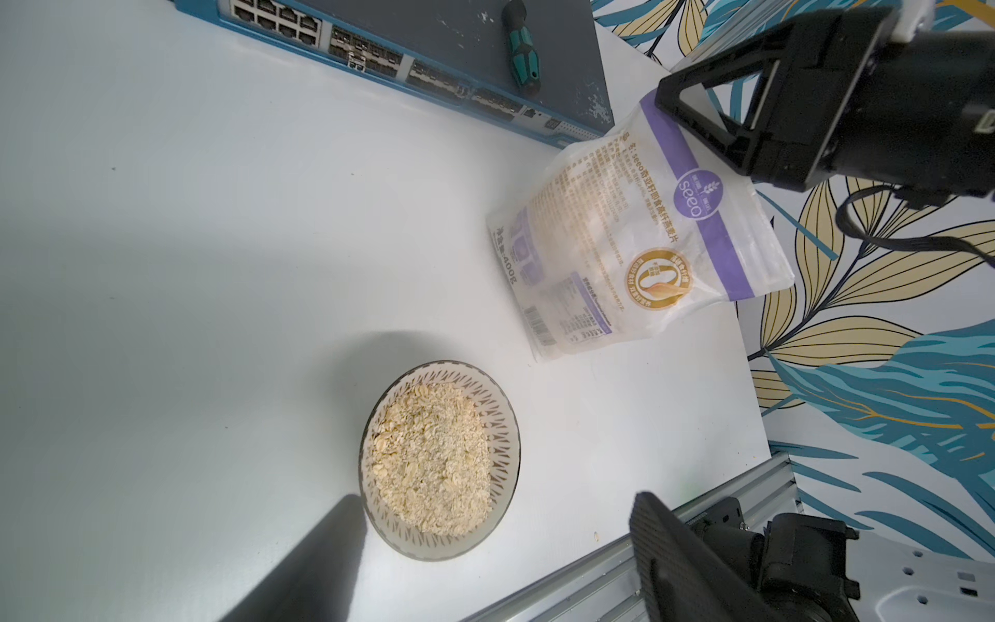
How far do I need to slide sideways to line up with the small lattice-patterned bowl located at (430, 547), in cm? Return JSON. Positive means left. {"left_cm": 4.1}
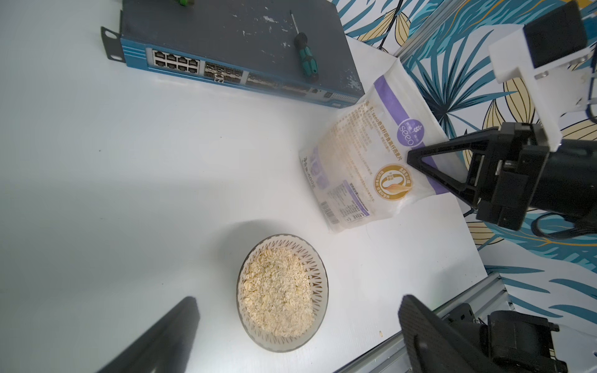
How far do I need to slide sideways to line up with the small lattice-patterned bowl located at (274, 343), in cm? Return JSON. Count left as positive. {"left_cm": 2.4}
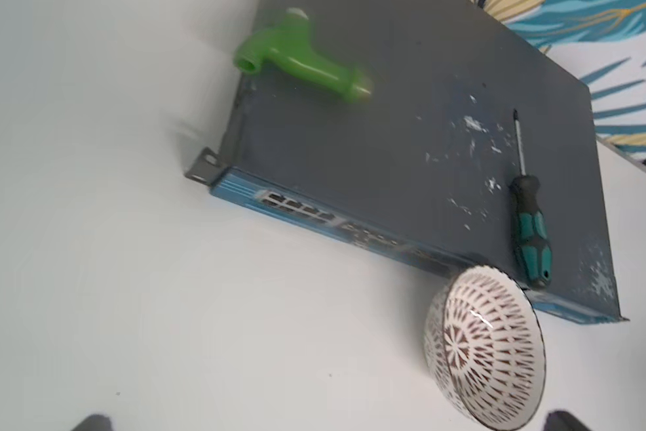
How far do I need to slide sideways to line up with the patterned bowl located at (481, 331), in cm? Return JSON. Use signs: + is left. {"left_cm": -13.9}
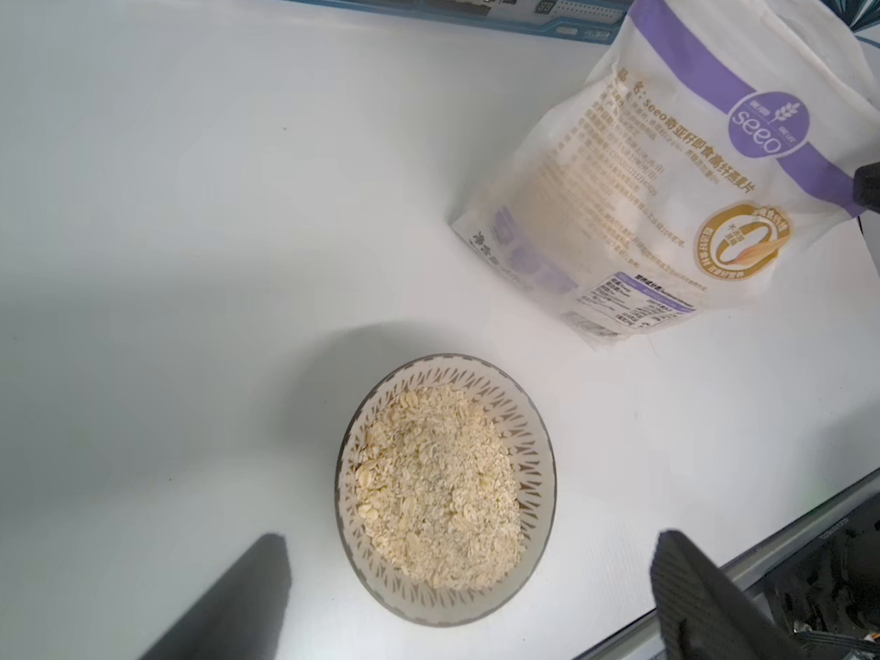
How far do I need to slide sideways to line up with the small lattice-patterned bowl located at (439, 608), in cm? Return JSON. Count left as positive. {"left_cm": 1.3}
